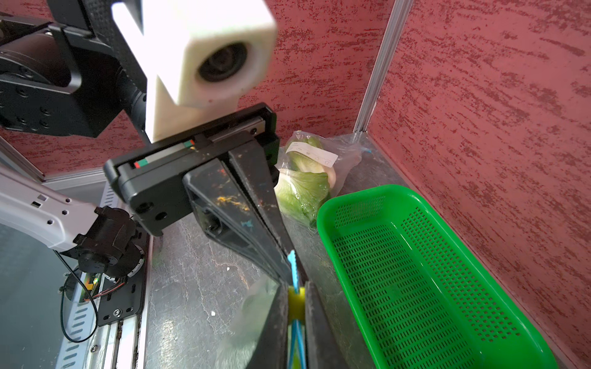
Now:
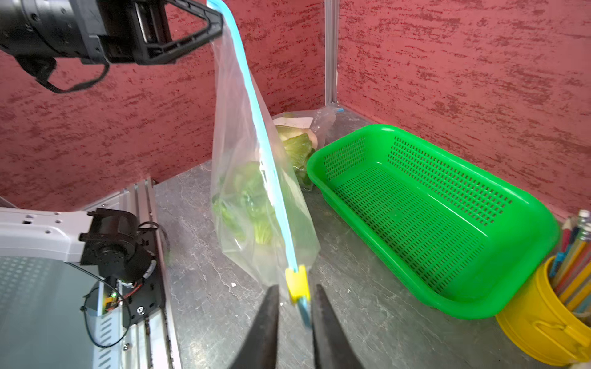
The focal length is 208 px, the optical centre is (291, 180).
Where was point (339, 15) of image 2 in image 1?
[396, 48]
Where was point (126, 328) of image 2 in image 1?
[99, 327]
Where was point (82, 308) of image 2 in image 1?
[62, 289]
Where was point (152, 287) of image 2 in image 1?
[133, 289]
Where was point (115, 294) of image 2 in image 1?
[97, 282]
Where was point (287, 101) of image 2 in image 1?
[315, 118]
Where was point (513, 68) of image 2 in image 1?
[570, 191]
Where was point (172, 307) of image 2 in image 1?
[148, 317]
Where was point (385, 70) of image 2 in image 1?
[427, 126]
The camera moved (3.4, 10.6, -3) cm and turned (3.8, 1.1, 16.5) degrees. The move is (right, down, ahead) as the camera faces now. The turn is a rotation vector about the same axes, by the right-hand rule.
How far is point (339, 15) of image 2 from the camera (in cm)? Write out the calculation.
Match in image 1: (396, 48)
Lens distortion: small, but non-square pixels can throw off triangulation
Depth by eye ≈ 68.3 cm
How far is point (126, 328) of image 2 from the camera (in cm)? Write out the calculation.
Match in image 1: (99, 327)
Lens distortion: small, but non-square pixels can throw off triangulation
Depth by eye ≈ 36.8 cm
